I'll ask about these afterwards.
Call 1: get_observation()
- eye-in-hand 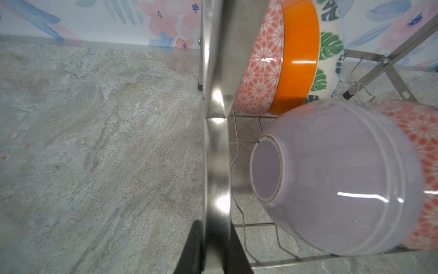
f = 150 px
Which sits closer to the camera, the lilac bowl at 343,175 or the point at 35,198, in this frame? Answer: The lilac bowl at 343,175.
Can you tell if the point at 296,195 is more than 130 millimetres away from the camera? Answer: No.
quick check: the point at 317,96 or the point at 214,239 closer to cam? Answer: The point at 214,239.
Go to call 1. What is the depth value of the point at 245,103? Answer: 153 millimetres.
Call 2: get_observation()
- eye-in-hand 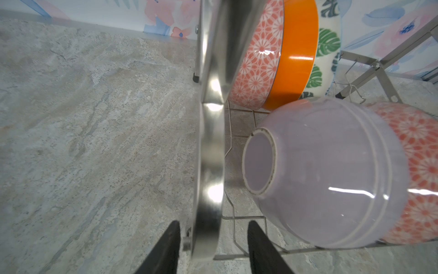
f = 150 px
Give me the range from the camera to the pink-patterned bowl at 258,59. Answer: 126 millimetres.
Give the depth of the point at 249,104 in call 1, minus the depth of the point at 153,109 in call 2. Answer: -83 millimetres.
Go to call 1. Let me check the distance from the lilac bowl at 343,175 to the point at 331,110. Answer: 45 millimetres.
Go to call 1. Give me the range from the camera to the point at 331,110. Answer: 107 millimetres.
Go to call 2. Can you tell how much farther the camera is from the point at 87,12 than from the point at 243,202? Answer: 70 millimetres.
